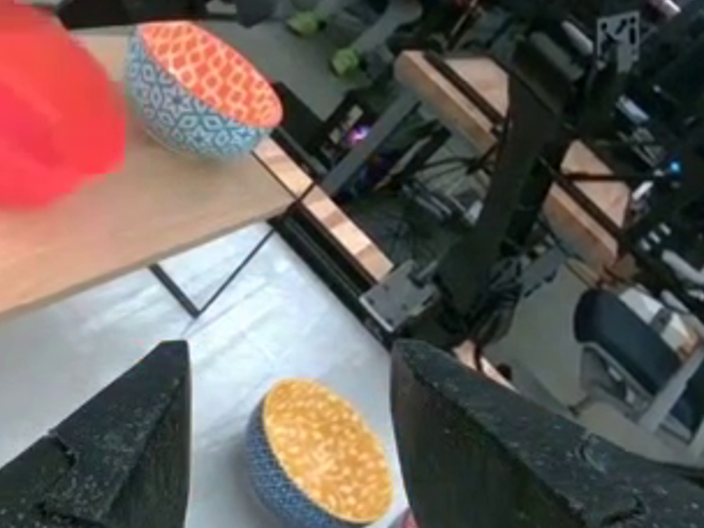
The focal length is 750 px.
How far is the point at [100, 281] from where the picture was taken? Answer in a sentence.
The depth of the point at [100, 281] is 37.3 centimeters.
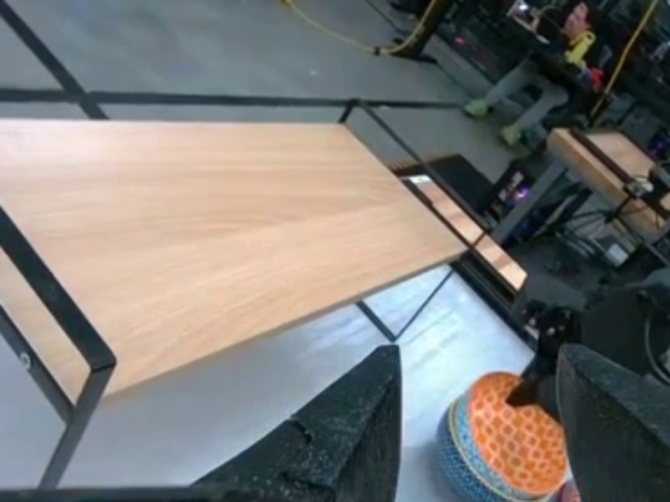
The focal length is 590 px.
How far is the point at [121, 114] from where the picture was taken? Answer in a sentence.
The depth of the point at [121, 114] is 220.5 centimeters.
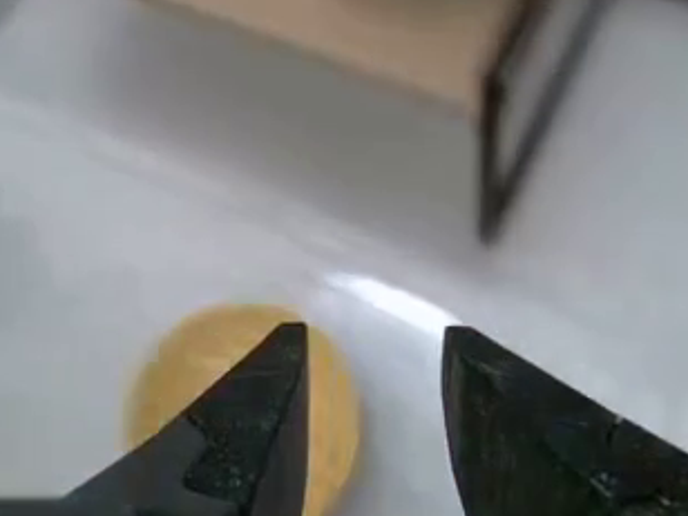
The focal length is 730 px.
How far is the point at [92, 392] from where the picture was taken? Answer in a sentence.
The depth of the point at [92, 392] is 43.6 centimeters.
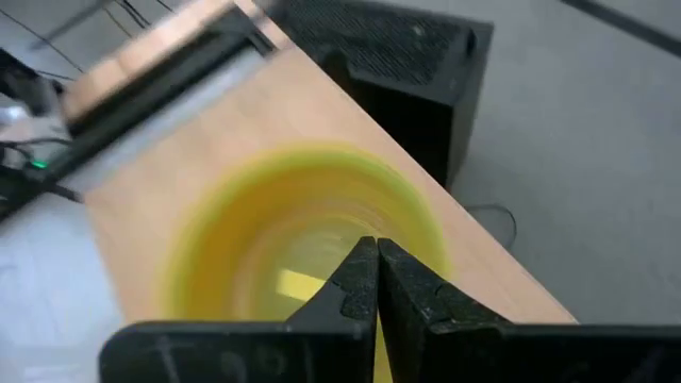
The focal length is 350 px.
How far is the point at [296, 96] from where the picture was taken? Answer in a sentence.
The depth of the point at [296, 96] is 27.5 centimeters.
